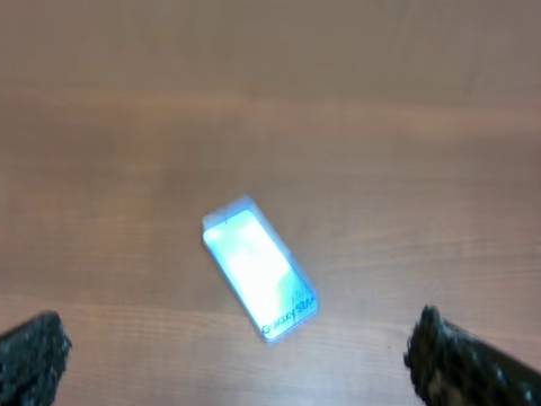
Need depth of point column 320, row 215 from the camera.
The depth is 495 mm.

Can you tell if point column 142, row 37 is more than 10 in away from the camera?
yep

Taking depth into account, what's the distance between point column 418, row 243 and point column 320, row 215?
Best guess: 128 mm.

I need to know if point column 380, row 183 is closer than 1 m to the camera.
yep

